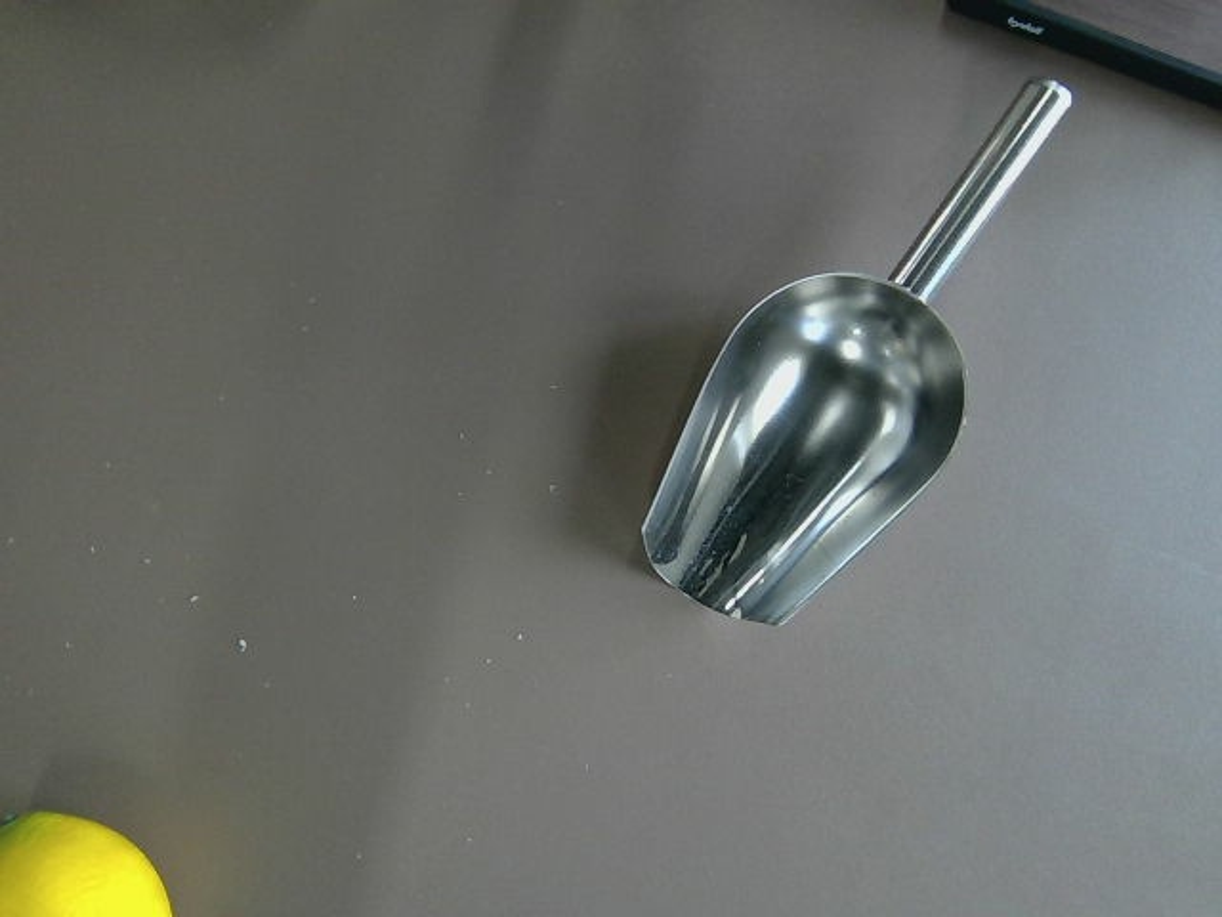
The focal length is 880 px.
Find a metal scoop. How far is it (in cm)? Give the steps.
Position in the image: (825, 419)
Opposite edges: (778, 290), (963, 386)
Span in the image = sqrt((963 - 778)**2 + (386 - 290)**2) = 208 px
True span ~ 7.9 cm
Distance from the camera = focal length * true span / span in the image = 880 * 7.9 / 208 = 33.4 cm
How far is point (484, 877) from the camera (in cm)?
36.6
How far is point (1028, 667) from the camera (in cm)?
38.0
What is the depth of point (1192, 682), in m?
0.385
